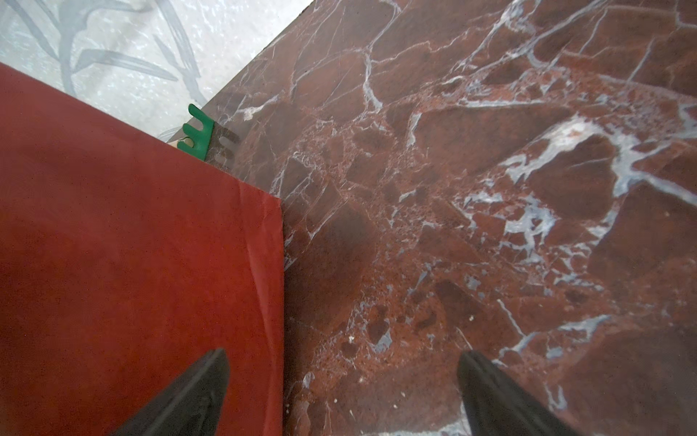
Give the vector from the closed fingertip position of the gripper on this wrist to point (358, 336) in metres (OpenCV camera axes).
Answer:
(0.012, 0.031, 0.088)

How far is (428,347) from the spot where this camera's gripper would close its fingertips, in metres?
0.088

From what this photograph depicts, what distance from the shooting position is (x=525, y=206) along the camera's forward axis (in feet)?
0.497

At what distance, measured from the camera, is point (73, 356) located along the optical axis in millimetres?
93

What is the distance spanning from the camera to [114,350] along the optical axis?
0.104m

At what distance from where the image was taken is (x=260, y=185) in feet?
0.949

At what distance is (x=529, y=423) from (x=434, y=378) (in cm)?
10.2

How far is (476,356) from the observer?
3.32 inches

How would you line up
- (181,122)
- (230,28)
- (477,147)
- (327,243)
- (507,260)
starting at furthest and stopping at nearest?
1. (181,122)
2. (230,28)
3. (327,243)
4. (477,147)
5. (507,260)

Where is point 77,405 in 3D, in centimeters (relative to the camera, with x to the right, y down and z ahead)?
(-9.9, 6.5, 9.2)

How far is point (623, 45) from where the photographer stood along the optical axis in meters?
0.149

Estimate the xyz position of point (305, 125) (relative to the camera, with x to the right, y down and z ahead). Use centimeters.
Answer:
(-4.1, -9.9, 27.8)

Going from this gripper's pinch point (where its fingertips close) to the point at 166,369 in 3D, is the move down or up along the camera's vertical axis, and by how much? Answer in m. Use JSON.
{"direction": "down", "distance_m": 0.018}

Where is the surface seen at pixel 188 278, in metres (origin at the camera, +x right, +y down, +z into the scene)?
(-0.091, 0.033, 0.147)

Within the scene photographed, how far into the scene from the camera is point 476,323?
148 mm

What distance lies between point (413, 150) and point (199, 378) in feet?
0.625

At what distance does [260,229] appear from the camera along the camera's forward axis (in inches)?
8.87

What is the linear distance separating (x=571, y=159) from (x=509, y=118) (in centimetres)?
4.5

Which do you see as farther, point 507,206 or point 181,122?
point 181,122

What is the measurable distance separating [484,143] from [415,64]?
102 mm

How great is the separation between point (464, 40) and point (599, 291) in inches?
7.62

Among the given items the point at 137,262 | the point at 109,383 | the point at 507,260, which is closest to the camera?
the point at 109,383

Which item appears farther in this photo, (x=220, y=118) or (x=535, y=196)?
(x=220, y=118)

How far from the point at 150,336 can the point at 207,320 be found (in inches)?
1.31

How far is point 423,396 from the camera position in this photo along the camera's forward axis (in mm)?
152

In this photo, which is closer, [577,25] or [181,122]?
[577,25]

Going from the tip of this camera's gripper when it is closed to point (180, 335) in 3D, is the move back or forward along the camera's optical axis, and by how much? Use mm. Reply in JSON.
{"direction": "forward", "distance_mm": 35}
